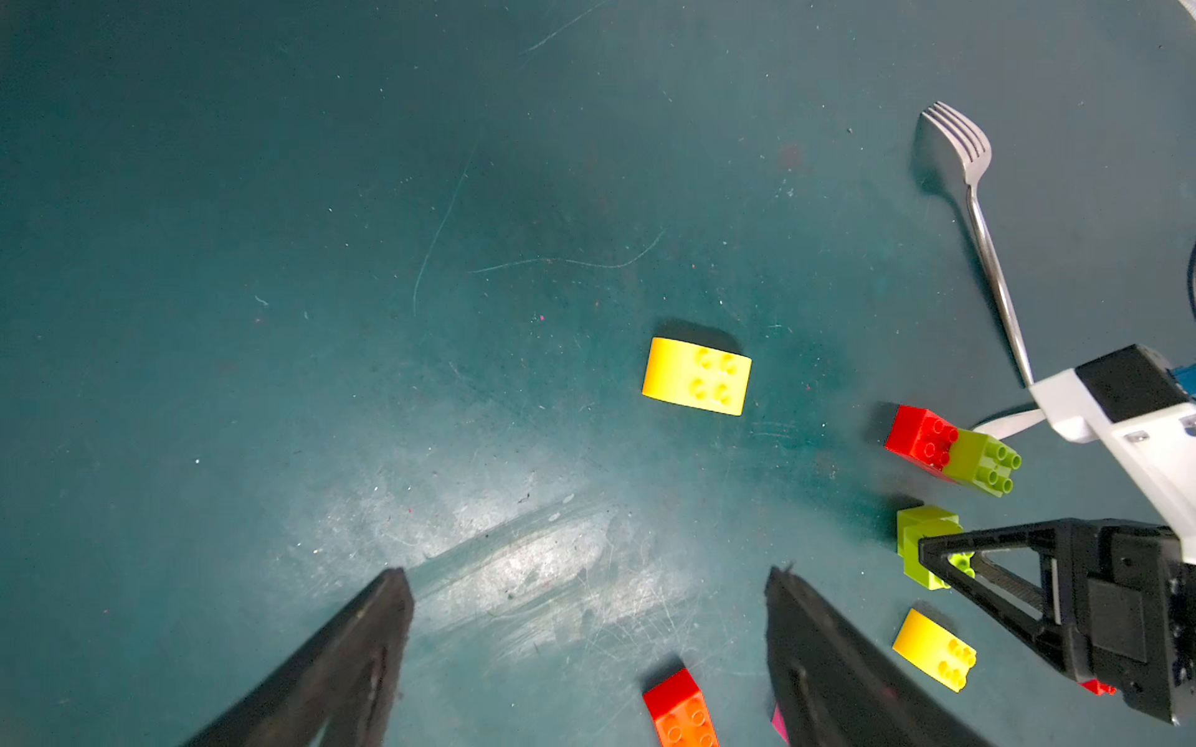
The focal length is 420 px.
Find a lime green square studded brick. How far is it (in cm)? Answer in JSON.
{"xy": [982, 465], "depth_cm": 26.8}
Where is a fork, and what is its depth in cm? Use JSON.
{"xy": [965, 136], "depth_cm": 28.2}
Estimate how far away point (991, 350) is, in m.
0.323
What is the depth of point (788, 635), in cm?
9.1
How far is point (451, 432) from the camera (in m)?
0.213
